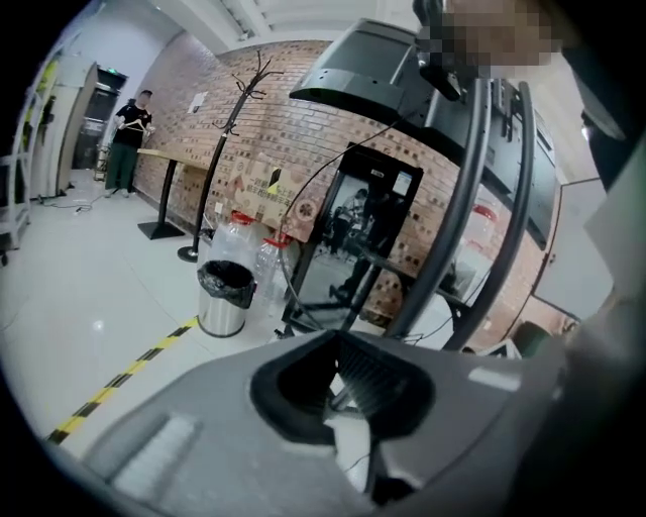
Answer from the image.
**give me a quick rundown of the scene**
It's an indoor space with a glossy pale floor and a patterned wall, seen through a fisheye camera. A person in a dark top stands at the far left near a tall narrow table, and there's a coat rack, a trash bin and some clear containers with red lids. Large grey equipment with dark tubes fills the right side, and yellow and black tape runs along the floor.

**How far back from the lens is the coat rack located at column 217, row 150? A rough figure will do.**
79 cm

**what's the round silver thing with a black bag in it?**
A trash can

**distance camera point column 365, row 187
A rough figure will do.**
61 cm

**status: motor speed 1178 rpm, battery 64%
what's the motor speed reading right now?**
1178 rpm

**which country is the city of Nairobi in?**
Kenya

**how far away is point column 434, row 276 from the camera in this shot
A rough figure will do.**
25 cm

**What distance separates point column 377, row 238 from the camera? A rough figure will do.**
65 cm

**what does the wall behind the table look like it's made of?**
Brick

